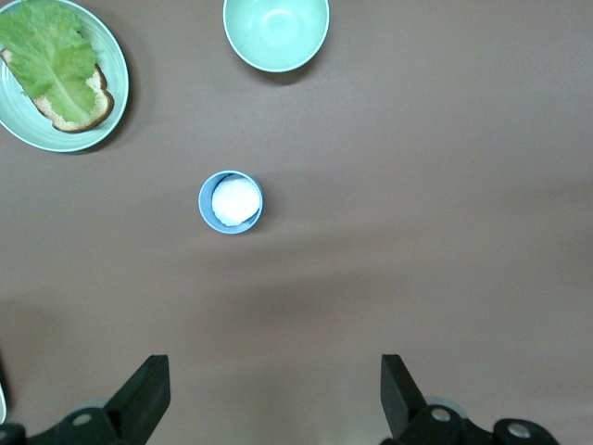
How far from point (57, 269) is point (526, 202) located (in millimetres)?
749

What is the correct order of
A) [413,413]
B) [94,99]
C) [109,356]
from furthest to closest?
[109,356] → [94,99] → [413,413]

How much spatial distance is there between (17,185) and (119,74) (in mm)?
233

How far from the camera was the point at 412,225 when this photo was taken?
56.5 centimetres

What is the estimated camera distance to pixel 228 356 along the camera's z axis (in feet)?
1.961

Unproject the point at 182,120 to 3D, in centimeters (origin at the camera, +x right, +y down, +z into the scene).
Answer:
(-17.3, -15.6, 52.8)

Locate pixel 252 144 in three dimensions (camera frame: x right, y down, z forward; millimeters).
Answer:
(-70, -123, 537)

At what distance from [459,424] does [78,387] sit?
27.19 inches

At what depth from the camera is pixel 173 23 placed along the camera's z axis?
0.504 meters

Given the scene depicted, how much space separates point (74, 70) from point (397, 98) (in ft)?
1.490

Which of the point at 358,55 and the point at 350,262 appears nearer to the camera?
the point at 358,55

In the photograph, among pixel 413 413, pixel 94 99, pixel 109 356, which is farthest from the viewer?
pixel 109 356

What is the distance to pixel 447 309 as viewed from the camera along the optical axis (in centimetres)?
59.2

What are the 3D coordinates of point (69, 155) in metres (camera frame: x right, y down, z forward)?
(-0.343, -0.107, 0.533)

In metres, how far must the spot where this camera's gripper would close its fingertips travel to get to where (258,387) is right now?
0.497

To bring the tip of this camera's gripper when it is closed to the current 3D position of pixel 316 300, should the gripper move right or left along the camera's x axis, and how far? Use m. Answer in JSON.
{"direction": "right", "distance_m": 0.038}

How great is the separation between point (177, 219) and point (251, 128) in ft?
0.590

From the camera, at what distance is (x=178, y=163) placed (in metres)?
0.539

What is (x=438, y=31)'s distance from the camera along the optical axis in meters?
0.513

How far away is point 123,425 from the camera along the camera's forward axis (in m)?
0.114

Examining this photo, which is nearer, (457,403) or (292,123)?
(292,123)

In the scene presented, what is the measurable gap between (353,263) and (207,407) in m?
0.354

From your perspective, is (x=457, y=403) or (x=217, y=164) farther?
(x=457, y=403)

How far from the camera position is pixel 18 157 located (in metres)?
0.531

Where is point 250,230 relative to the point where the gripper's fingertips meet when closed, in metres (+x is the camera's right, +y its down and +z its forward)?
(-0.066, -0.056, 0.396)

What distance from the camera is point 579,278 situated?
588 millimetres

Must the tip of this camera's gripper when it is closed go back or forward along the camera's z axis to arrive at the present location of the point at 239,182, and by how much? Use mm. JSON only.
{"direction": "forward", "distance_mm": 363}
